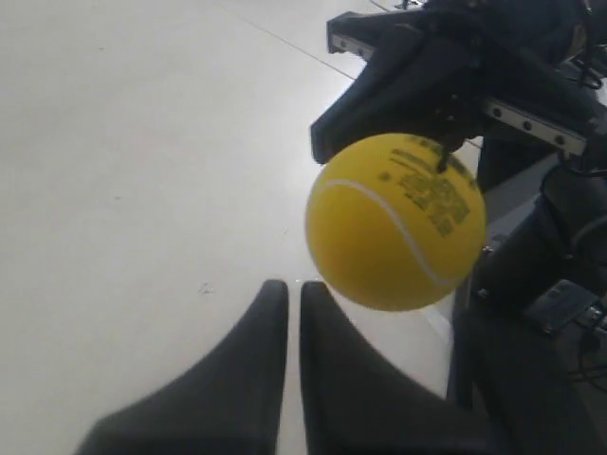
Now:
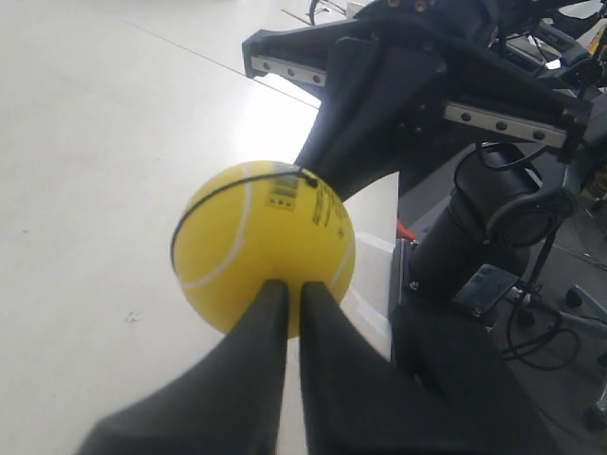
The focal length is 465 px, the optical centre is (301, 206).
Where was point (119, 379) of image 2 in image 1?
[191, 345]
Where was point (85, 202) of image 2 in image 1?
[170, 175]
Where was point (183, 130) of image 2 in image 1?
[263, 114]
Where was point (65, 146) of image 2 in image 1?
[155, 121]
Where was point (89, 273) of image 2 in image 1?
[170, 242]
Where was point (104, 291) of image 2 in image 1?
[182, 261]
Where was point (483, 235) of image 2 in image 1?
[566, 249]
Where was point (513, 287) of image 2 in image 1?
[591, 307]
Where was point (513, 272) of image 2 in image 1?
[593, 291]
